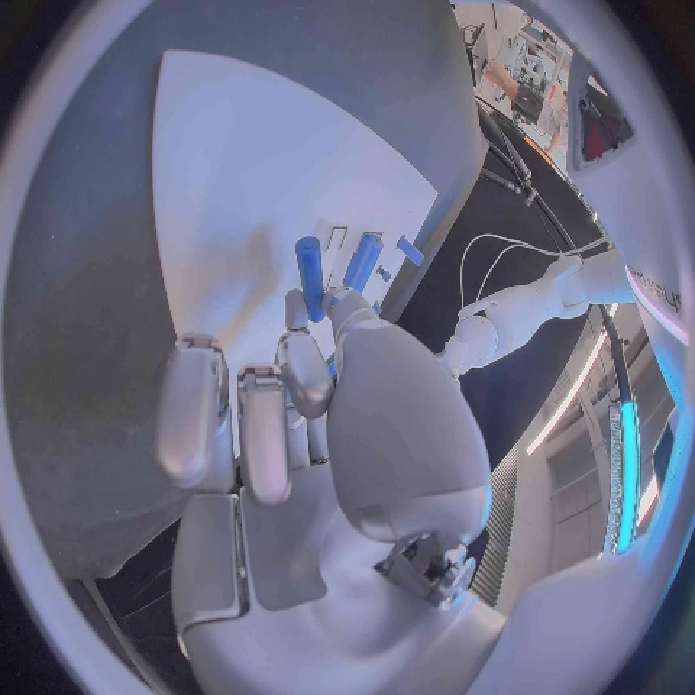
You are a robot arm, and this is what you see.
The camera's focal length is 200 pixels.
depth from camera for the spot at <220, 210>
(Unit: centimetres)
Its depth is about 7.8 centimetres.

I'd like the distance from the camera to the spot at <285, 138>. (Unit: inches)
It's roughly 3.1 inches from the lens.

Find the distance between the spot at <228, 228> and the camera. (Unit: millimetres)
Close to 87 millimetres.

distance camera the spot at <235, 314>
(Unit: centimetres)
Looks like 13.0 centimetres.

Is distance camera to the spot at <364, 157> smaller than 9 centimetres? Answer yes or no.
No

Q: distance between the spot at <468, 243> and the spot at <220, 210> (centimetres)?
Roughly 78.6 centimetres.

